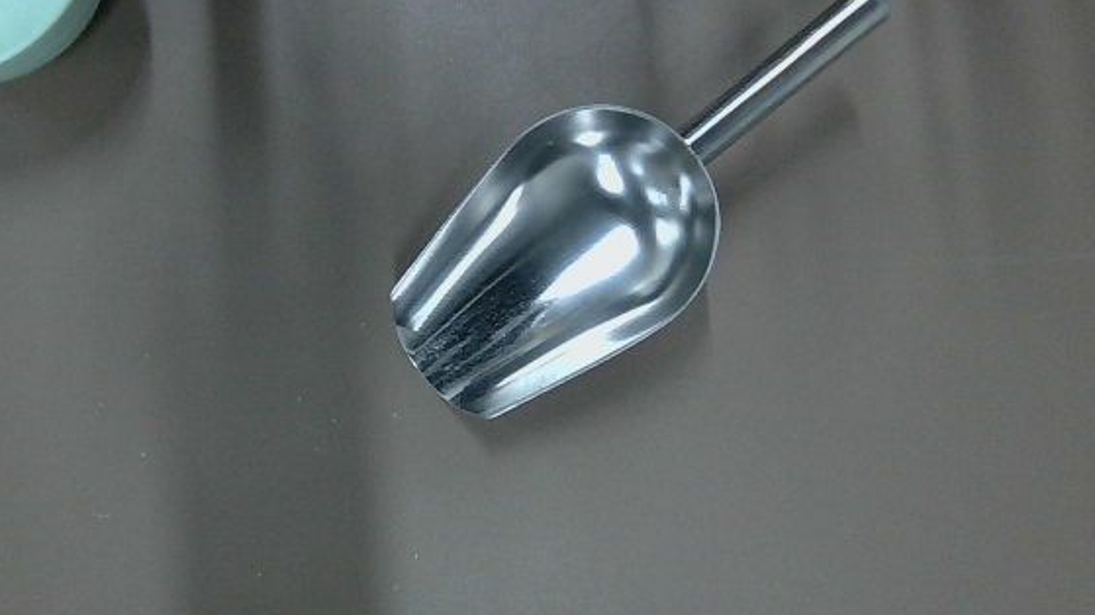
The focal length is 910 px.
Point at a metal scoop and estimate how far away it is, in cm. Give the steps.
Location: (578, 247)
Edges: (568, 110), (716, 242)
Size in the image = √((716 − 568)² + (242 − 110)²) = 198 px
Actual size ≈ 8.1 cm
Distance from the camera = focal length × actual size ÷ size in the image = 910 × 8.1 ÷ 198 = 37.2 cm
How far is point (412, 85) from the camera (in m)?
0.42
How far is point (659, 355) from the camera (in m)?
0.40
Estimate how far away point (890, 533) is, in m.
0.40
